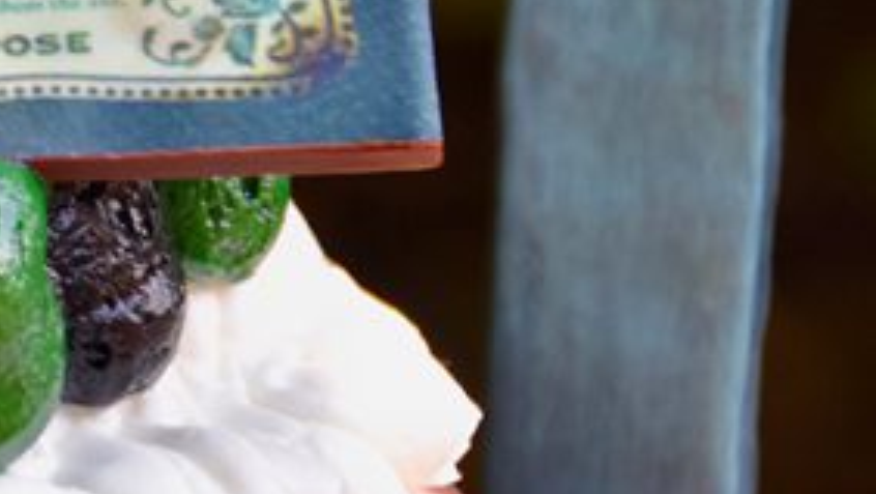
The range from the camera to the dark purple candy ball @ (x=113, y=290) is 0.355 meters.
